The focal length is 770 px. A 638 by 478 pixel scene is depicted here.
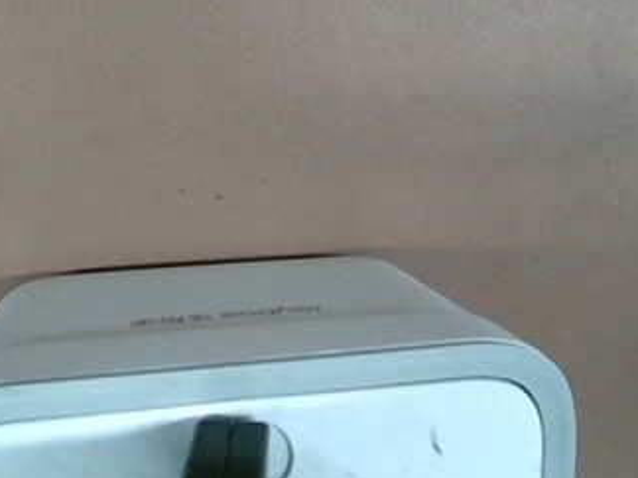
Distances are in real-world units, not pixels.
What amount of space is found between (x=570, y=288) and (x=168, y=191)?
5.97 inches

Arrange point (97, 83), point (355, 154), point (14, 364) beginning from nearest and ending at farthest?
point (14, 364)
point (97, 83)
point (355, 154)

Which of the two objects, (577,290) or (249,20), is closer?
(249,20)

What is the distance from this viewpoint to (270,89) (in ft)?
0.830

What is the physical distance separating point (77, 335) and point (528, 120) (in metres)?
0.176

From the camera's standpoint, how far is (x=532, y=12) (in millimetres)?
266

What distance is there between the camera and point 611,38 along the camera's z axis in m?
0.273

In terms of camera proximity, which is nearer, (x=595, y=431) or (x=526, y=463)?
(x=526, y=463)

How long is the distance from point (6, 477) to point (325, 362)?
0.064 m

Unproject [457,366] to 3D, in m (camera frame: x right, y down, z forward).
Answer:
(0.028, 0.026, 0.156)

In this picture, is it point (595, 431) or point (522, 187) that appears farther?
point (595, 431)

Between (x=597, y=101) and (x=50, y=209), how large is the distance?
19.5 centimetres

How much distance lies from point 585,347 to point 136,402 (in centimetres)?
20.3

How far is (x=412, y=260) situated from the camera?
0.274m

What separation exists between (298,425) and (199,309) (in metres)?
0.053

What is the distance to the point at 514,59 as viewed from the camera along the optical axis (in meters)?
0.268

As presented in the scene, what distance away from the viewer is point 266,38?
0.818ft

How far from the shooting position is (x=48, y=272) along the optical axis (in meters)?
0.250

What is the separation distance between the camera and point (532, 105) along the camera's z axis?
0.894 ft

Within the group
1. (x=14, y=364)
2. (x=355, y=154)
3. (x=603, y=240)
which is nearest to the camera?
(x=14, y=364)

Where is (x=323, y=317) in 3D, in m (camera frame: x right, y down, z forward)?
(0.001, 0.018, 0.180)

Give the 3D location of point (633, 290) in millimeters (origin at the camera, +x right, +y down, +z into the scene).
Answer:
(118, 19, 295)

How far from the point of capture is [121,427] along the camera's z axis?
0.474ft
